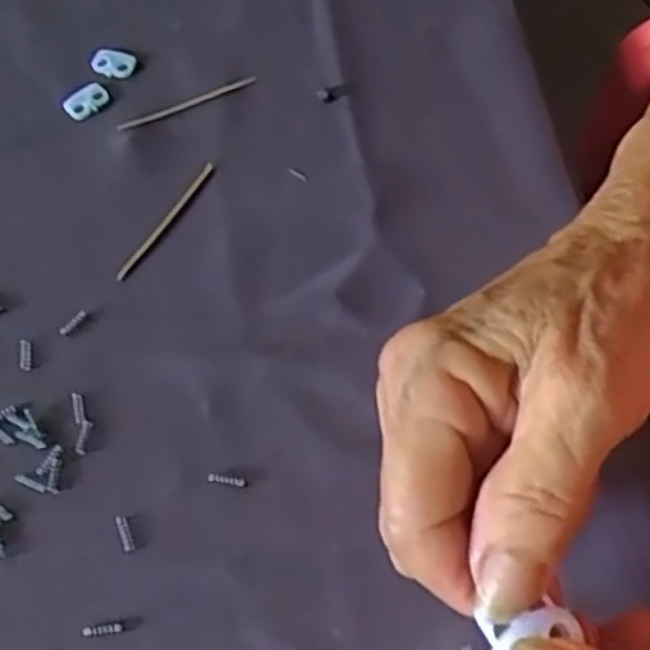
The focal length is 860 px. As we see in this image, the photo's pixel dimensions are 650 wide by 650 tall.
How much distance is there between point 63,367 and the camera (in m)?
0.307

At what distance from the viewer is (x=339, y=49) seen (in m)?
0.375

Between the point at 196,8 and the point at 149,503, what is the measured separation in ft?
0.731

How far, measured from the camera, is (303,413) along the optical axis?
0.298 metres

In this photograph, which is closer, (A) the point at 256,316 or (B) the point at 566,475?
(B) the point at 566,475

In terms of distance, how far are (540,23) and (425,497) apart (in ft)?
3.334

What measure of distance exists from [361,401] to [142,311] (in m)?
0.088

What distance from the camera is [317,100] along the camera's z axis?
36.1 centimetres

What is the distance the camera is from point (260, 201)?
0.339 metres

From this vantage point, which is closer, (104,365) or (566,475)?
(566,475)

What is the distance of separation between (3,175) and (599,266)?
0.784 ft

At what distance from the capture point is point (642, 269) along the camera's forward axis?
223mm

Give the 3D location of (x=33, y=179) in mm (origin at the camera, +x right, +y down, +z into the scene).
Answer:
(-117, -58, 342)

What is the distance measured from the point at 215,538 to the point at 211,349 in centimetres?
6.6

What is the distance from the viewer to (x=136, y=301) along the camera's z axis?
1.048 ft

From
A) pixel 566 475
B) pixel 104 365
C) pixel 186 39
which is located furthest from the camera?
pixel 186 39

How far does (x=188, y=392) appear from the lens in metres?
0.302

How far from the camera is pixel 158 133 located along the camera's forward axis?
35.5cm

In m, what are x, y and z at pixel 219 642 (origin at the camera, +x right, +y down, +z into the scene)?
(-0.032, 0.097, 0.268)

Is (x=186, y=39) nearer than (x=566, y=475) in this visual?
No

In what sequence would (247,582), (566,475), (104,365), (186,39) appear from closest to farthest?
(566,475)
(247,582)
(104,365)
(186,39)

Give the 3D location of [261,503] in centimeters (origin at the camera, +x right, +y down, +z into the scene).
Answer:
(-2.1, 5.9, 28.6)

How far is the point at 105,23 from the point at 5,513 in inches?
8.56
